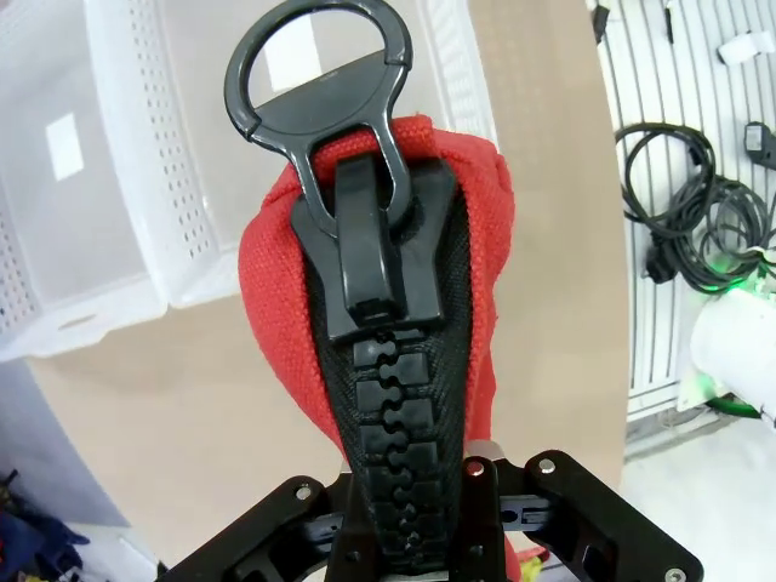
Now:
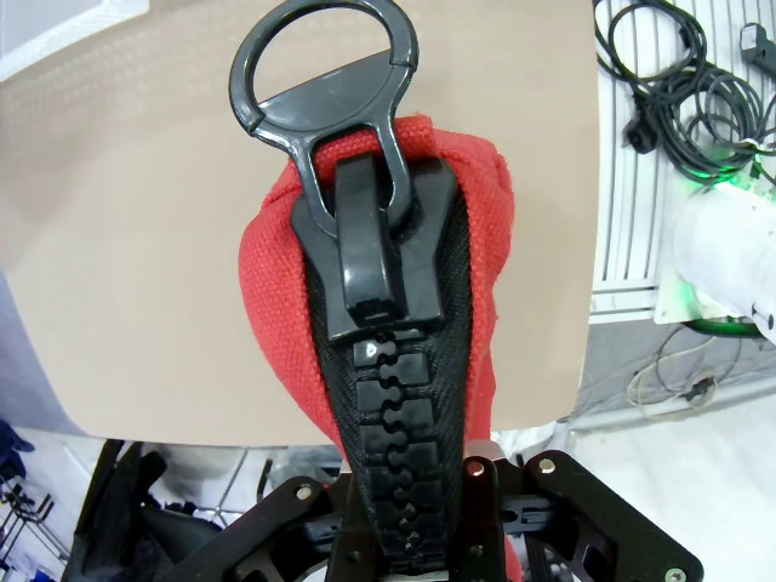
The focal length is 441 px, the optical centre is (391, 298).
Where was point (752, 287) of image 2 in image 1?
[760, 395]
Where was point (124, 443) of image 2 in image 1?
hidden
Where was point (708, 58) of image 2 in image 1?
[717, 169]
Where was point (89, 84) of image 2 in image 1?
[147, 329]
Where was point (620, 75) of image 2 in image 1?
[637, 218]
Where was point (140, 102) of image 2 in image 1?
[208, 349]
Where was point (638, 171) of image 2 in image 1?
[656, 294]
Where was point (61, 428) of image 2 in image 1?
[113, 521]
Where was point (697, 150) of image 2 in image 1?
[708, 270]
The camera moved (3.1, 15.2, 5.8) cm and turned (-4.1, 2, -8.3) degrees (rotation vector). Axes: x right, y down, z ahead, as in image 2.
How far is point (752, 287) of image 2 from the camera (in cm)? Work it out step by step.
Match in image 1: (760, 395)
Lens distortion: too large to triangulate
Depth ≈ 33.1 cm
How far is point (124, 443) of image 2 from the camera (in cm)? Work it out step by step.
Match in image 1: hidden, so can't triangulate
Depth ≈ 157.7 cm
